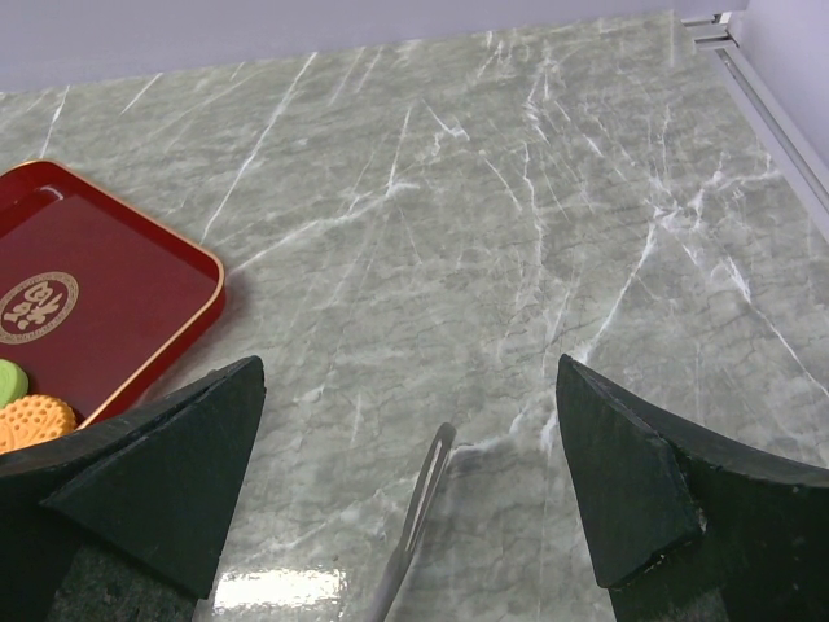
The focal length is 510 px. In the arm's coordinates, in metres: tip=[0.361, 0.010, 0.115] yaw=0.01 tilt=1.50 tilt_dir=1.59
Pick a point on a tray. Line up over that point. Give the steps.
Tray: pixel (117, 280)
Where the gripper would land: (442, 484)
Gap right in the picture ≈ -0.210 m
Gap up in the picture ≈ 0.132 m
Picture right, in the arm's axes = (cos(yaw), sin(yaw)) = (cos(0.01), sin(0.01)) = (1.000, 0.010)
Picture up, in the arm's axes = (-sin(yaw), cos(yaw)) = (-0.010, 1.000)
Move = gap right × picture right + gap up × picture up = -0.210 × (1.000, 0.010) + 0.132 × (-0.010, 1.000) = (-0.211, 0.130) m
Target = tip + move = (0.361, 0.010) + (-0.211, 0.130) = (0.150, 0.140) m
Length of the move = √((-0.211)² + 0.130²) = 0.248 m
Lined up before the move (within 0.02 m)? 0.248 ≥ 0.02, so no
